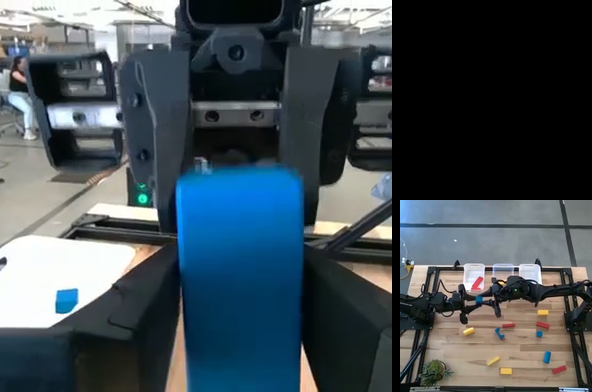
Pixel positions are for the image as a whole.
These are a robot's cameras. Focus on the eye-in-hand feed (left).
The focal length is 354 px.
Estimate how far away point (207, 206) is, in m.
0.085
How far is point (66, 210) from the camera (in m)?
3.056
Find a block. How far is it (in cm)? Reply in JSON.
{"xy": [239, 272], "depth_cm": 8.6}
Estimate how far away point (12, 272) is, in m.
0.518
